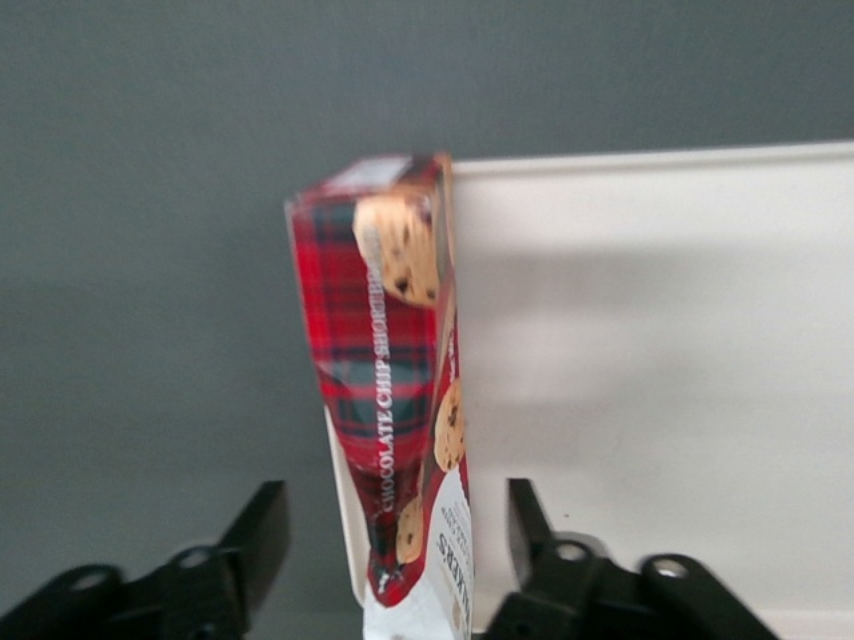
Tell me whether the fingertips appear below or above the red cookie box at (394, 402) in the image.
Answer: Below
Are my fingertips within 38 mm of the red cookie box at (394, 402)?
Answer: No
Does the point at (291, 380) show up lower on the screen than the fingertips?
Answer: No
